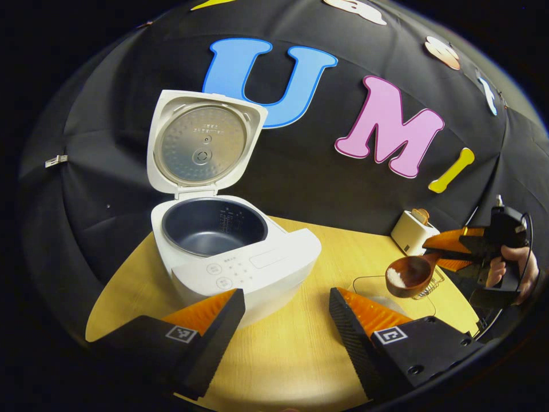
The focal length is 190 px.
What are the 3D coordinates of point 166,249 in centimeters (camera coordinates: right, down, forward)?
(-16.4, 7.2, 23.4)

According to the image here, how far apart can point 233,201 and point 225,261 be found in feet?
0.835

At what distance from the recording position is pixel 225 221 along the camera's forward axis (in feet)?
1.482

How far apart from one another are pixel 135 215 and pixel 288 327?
68.7 cm

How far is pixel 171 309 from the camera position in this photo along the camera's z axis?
0.250 meters

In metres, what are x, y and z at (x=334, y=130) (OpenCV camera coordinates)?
(0.161, -0.237, 0.443)

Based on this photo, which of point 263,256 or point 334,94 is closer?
point 263,256

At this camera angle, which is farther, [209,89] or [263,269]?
[209,89]

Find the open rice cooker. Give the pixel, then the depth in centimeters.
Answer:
(221, 246), 42.6 centimeters

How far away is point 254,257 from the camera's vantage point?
21.7cm

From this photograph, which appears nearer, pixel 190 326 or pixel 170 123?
pixel 190 326

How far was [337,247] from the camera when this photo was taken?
1.984ft

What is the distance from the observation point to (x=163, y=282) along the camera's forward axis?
304 mm

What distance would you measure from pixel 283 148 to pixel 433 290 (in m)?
0.721

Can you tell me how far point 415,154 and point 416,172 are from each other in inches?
3.42

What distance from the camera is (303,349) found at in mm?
238

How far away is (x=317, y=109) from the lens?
40.5 cm

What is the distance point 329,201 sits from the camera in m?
0.616
